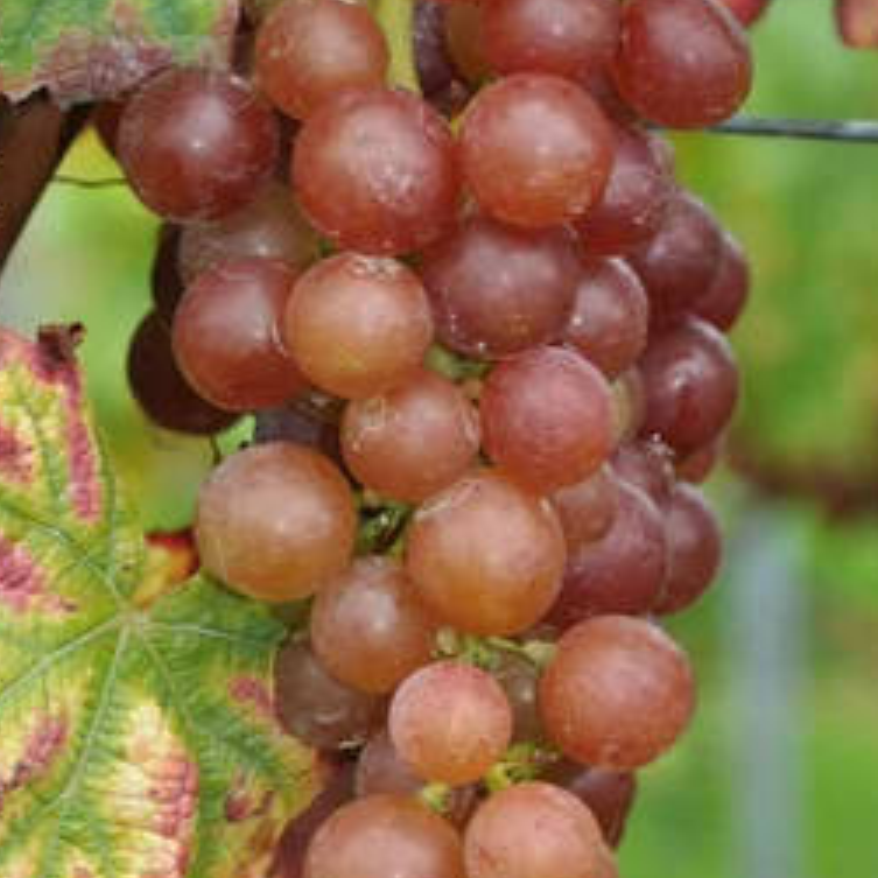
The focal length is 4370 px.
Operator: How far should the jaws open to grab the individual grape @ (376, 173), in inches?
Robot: 0.7 inches
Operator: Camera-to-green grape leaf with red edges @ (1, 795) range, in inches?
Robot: 18.4 inches
